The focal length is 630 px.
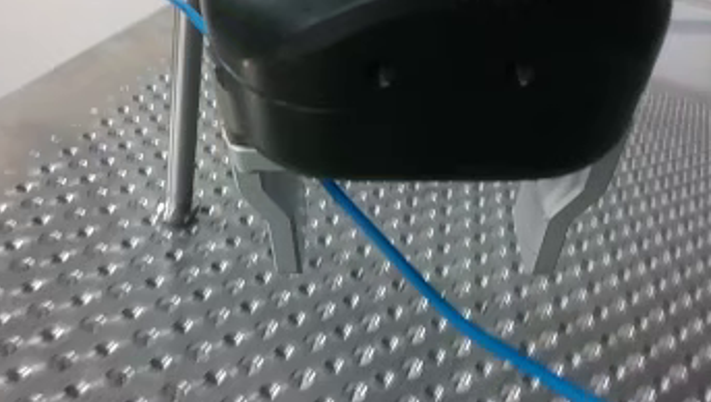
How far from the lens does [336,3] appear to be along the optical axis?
2.92 inches

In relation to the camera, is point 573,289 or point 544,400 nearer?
point 544,400

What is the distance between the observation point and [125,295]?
0.250 meters

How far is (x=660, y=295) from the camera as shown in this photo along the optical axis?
33.0 centimetres

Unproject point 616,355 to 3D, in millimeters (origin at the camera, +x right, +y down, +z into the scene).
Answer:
(118, 70, 280)

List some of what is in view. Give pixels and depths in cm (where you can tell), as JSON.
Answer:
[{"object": "blue cable", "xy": [459, 324]}, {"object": "perforated table", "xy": [77, 371], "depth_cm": 21.5}, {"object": "thin upright post", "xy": [185, 94], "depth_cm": 26.8}]

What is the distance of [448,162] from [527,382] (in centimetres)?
19.1

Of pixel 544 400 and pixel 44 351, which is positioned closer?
pixel 44 351

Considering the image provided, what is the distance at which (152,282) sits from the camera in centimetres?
26.0

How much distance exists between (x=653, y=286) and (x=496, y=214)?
0.093 meters

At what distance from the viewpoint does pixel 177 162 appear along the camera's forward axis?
283mm

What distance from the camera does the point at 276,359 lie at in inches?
9.33

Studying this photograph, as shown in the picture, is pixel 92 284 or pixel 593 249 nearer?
pixel 92 284

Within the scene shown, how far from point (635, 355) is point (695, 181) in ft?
0.803

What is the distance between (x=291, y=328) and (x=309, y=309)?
0.015 meters

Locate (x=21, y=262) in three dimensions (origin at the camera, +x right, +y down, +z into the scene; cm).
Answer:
(-13.3, 2.5, 25.5)

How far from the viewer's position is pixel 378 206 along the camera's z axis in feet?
1.143

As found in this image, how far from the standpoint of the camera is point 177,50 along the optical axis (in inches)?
10.29
